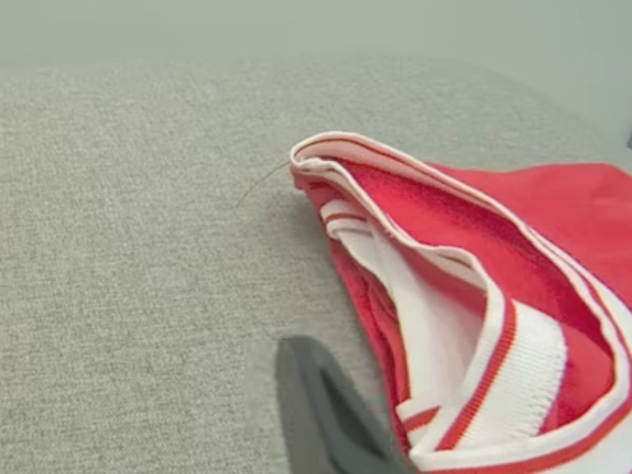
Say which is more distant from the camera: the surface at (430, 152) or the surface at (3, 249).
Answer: surface at (430, 152)
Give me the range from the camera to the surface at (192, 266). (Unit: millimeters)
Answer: 258
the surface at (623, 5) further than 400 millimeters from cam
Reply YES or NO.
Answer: YES
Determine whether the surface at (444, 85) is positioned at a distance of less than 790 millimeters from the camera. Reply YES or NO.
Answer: YES
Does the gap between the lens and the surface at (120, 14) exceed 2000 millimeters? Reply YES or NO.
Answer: NO
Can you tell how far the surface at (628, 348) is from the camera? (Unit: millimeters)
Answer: 223
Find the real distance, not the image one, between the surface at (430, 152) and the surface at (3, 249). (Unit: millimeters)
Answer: 204
